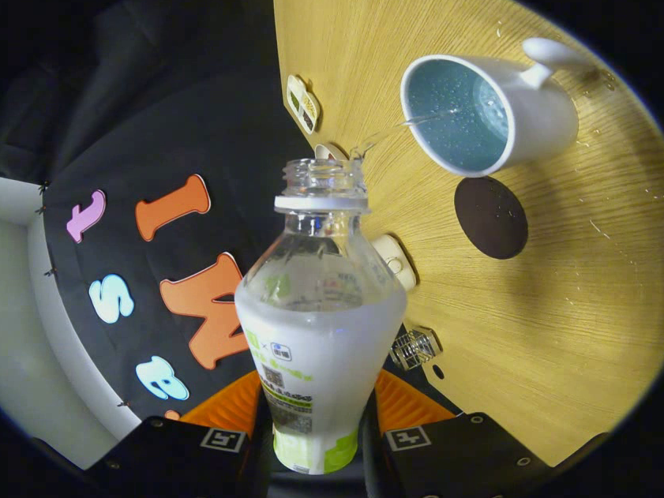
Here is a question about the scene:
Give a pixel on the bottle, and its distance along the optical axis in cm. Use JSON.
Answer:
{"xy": [319, 320], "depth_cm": 6.9}

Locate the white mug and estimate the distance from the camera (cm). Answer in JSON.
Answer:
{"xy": [493, 110], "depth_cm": 12.3}

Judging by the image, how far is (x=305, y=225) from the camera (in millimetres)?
83

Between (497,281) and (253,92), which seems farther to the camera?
(253,92)

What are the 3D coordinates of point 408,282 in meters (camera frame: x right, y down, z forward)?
(0.127, 0.063, 0.411)

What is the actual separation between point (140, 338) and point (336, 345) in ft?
3.167

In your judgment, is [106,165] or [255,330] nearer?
[255,330]

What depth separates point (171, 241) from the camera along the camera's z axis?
0.701 metres

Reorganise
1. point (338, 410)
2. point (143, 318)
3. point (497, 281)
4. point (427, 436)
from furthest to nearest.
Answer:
point (143, 318)
point (497, 281)
point (338, 410)
point (427, 436)

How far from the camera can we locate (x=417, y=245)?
15.06 inches

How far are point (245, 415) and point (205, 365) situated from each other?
78.4cm

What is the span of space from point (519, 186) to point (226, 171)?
75.4cm

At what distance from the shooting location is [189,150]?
0.717 metres

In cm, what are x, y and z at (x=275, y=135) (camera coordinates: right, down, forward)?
(-16.9, -41.0, 72.4)

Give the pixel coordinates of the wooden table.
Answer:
(556, 320)

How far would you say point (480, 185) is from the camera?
218mm

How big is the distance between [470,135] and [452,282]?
0.840 feet

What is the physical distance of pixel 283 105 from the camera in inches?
28.69

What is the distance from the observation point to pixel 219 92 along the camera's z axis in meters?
0.721

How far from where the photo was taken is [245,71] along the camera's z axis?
2.369ft
